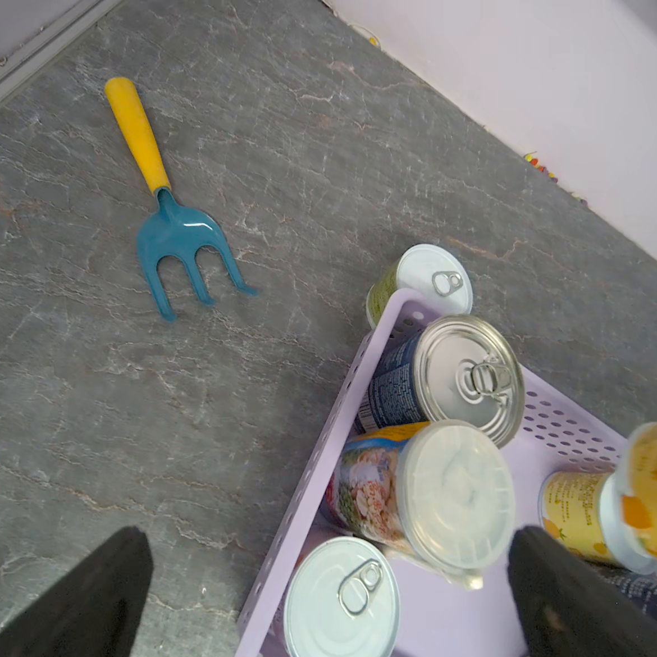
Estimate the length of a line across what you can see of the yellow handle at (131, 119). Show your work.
True size ≈ 10.2 cm
Endpoints: (115, 77), (159, 188)
Size in the image = sqrt((159 - 115)^2 + (188 - 77)^2) = 119 px
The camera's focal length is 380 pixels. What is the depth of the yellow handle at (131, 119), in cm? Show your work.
Depth = focal length * true size / size in the image = 380 * 10.2 / 119 = 32.6 cm
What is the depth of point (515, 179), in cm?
50.3
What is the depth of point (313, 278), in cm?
35.8
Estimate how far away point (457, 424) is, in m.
0.197
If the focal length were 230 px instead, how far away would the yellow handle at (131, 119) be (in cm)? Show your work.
Depth = focal length * true size / size in the image = 230 * 10.2 / 119 = 19.7 cm
